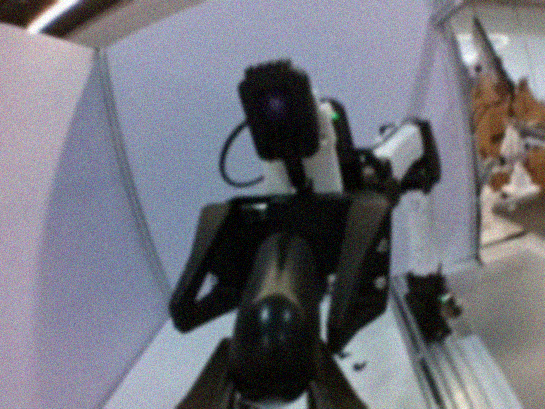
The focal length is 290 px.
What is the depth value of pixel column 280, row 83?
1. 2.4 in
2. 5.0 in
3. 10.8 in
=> 2. 5.0 in
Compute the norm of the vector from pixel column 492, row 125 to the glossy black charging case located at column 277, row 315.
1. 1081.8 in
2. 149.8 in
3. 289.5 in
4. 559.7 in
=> 2. 149.8 in
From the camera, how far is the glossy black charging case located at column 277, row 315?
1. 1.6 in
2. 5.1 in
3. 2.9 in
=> 3. 2.9 in
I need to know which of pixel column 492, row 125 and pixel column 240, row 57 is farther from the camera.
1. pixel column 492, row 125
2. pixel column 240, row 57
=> 1. pixel column 492, row 125
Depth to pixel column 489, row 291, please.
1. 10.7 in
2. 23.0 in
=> 2. 23.0 in
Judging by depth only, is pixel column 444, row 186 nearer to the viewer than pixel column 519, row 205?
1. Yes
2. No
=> 1. Yes
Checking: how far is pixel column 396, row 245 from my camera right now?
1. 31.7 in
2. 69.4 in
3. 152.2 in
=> 1. 31.7 in
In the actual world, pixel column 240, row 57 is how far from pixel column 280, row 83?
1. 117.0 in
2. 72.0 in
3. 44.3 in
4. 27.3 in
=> 4. 27.3 in
